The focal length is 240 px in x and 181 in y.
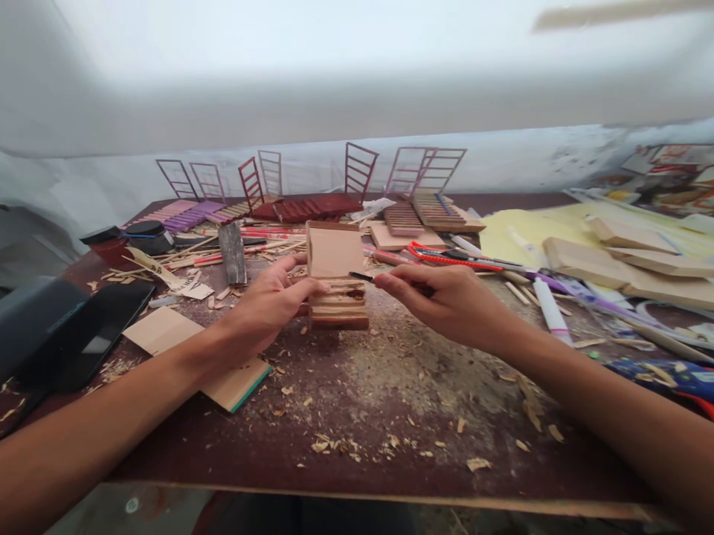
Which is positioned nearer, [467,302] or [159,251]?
[467,302]

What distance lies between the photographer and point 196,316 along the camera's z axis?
0.261 meters

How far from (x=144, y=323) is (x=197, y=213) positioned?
12.78 inches

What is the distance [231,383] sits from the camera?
0.198m

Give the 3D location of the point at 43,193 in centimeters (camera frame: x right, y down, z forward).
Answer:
(-81.7, -26.2, 45.0)

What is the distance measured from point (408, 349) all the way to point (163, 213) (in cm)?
54.2

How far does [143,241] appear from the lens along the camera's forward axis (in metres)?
0.323

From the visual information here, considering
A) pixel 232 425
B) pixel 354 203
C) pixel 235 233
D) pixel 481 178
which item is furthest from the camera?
pixel 481 178

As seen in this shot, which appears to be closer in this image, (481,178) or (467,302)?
(467,302)

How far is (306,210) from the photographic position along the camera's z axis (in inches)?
16.97

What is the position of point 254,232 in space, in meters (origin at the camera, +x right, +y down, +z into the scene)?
(-0.181, -0.082, 0.399)

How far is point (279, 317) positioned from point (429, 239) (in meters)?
0.330

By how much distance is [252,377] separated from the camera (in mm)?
206

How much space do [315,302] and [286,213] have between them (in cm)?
26.5

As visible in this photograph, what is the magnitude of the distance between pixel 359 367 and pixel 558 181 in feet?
2.479

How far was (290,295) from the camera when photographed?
0.636 ft

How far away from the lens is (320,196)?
1.591ft

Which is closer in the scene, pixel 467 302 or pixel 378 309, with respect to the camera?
pixel 467 302

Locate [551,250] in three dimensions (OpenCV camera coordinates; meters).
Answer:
(0.265, -0.033, 0.422)

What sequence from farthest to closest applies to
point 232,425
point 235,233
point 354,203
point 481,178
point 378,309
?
point 481,178 > point 354,203 > point 235,233 > point 378,309 > point 232,425

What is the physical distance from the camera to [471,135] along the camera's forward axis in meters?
0.559

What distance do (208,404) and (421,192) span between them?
590 millimetres

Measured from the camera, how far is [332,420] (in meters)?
0.208
